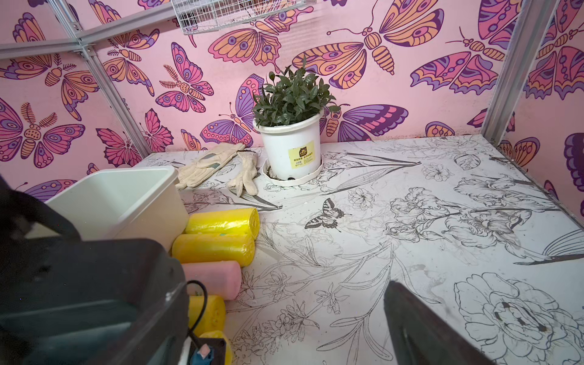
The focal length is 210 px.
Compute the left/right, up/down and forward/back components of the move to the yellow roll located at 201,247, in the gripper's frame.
left: 14.2 centimeters, then down: 15.5 centimeters, then forward: 19.1 centimeters
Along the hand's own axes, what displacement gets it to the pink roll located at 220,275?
left: 9.7 centimeters, then down: 15.8 centimeters, then forward: 14.2 centimeters
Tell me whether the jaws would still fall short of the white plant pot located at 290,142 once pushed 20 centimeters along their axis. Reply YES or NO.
YES
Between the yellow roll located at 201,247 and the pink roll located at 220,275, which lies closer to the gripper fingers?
pink roll
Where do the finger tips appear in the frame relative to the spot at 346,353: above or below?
above
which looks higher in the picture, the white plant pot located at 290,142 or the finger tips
the white plant pot located at 290,142
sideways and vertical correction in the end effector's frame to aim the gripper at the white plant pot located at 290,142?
right: 0.5 centimeters, then down: 4.3 centimeters
